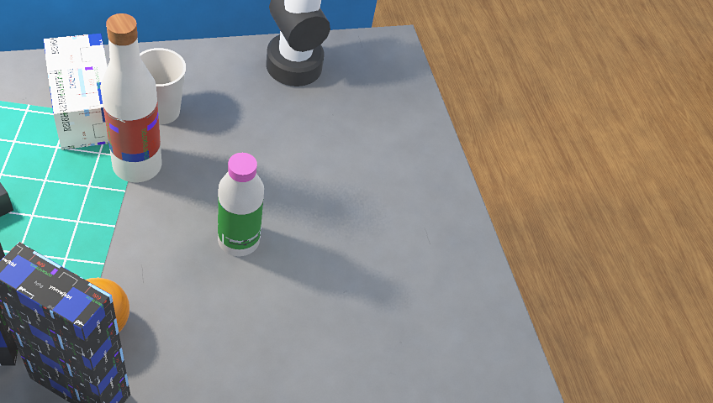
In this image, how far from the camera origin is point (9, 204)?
0.966 m

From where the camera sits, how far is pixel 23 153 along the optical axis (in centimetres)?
102.9

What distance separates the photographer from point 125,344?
2.959ft

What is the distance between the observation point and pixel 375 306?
0.972 meters

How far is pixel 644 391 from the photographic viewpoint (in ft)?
5.749

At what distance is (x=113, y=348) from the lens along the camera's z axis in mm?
765

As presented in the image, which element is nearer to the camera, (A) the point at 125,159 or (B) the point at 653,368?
(A) the point at 125,159

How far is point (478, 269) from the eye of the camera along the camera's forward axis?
3.358ft

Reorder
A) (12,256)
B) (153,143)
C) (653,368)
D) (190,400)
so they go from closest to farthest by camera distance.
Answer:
1. (12,256)
2. (190,400)
3. (153,143)
4. (653,368)

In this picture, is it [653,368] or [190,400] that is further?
[653,368]

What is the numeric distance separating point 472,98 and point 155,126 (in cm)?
133.7

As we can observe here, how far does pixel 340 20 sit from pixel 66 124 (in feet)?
2.020

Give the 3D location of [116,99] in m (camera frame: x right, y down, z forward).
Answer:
(-0.261, -0.111, 0.912)

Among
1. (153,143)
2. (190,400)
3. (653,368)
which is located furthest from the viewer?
(653,368)

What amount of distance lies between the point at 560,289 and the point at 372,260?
3.204 ft

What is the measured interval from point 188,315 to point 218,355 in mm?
59

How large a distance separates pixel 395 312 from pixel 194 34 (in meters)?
0.693

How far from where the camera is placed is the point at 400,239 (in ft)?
3.388

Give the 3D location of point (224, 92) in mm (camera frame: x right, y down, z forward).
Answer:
(-178, -147, 1134)

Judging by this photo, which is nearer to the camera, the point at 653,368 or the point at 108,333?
the point at 108,333

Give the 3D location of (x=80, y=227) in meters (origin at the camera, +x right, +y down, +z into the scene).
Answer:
(-0.322, 0.031, 0.978)

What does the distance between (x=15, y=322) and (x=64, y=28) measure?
72.9 centimetres

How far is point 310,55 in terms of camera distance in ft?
3.762
